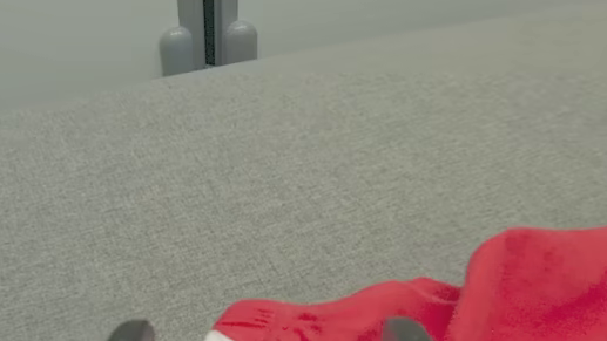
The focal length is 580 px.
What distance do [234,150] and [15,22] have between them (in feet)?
1.363

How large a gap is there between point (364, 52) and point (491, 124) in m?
0.116

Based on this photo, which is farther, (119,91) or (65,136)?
(119,91)

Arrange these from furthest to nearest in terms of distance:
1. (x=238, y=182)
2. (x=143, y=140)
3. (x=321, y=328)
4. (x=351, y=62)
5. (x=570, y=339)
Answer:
(x=351, y=62), (x=143, y=140), (x=238, y=182), (x=570, y=339), (x=321, y=328)

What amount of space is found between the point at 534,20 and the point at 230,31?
0.360 meters

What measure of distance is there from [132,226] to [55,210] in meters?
0.040

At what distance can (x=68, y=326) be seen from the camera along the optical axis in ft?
0.689

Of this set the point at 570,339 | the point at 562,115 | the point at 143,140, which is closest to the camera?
the point at 570,339

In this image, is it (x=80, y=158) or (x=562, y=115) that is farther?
(x=562, y=115)

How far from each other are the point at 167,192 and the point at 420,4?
24.20 inches

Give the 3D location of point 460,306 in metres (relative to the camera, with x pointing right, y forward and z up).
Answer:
(0.050, 0.178, -0.042)

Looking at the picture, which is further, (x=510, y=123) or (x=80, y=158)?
(x=510, y=123)

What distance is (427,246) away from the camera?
252mm

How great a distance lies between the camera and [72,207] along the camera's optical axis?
26.5 cm

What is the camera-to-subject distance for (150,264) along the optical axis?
9.34 inches

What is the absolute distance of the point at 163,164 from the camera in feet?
0.971

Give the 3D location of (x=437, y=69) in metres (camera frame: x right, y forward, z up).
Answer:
(0.085, 0.391, 0.062)

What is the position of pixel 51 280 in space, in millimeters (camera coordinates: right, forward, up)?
(-103, 228, -44)

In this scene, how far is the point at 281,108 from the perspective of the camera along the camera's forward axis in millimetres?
345

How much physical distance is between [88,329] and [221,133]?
0.143 metres

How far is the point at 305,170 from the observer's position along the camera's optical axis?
0.960ft

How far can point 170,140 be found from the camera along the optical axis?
31.6 cm

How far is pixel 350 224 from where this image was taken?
10.29 inches
